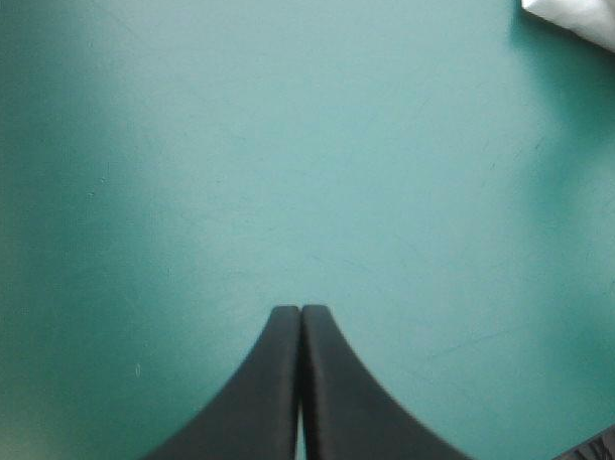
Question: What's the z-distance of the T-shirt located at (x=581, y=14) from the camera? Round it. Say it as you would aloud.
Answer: forty-eight centimetres

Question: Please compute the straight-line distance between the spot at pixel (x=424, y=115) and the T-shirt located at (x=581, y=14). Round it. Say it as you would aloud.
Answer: nineteen centimetres

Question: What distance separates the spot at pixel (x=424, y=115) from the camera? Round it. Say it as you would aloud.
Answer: forty-five centimetres

